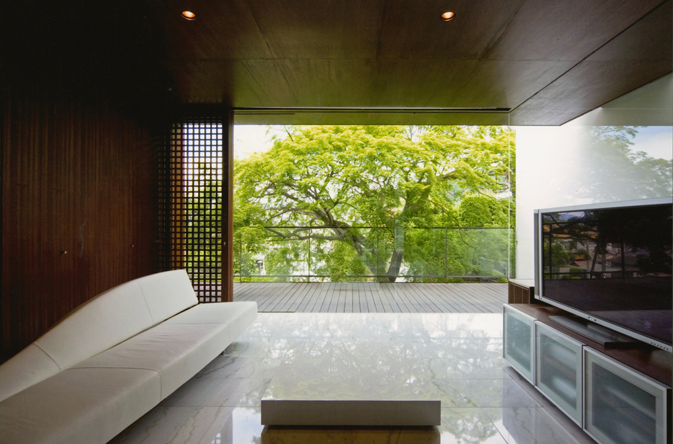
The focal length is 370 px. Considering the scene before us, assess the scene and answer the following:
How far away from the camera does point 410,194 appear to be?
19.3 feet

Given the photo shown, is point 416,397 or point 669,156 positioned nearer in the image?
point 416,397

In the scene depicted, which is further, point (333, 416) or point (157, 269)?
point (157, 269)

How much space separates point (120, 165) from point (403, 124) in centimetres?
331

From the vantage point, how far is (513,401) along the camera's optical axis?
2346 mm

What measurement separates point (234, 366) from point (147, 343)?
0.81 meters

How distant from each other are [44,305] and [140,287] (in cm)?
80

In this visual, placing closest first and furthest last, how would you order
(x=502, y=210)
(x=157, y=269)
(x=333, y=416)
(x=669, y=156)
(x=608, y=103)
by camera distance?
(x=333, y=416), (x=669, y=156), (x=608, y=103), (x=157, y=269), (x=502, y=210)

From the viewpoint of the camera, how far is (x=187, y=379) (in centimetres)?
219

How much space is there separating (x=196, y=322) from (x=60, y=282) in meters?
1.21

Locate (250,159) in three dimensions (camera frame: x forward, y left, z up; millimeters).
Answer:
(6531, 1520, 1103)

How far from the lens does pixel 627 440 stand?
65.0 inches

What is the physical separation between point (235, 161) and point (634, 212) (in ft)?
18.8

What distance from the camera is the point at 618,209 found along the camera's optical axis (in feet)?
6.89

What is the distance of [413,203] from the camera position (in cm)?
580

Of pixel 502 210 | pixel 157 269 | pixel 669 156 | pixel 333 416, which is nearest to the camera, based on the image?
pixel 333 416

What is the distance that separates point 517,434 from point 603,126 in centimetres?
287

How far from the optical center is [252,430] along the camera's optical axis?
2.00 metres

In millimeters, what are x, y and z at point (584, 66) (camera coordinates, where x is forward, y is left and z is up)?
(3018, -2030, 1270)

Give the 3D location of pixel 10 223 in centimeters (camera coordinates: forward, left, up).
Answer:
(261, 231, -1)

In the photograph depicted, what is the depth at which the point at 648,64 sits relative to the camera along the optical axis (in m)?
2.85

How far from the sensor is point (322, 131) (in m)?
6.66

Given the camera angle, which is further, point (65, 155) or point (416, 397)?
point (65, 155)
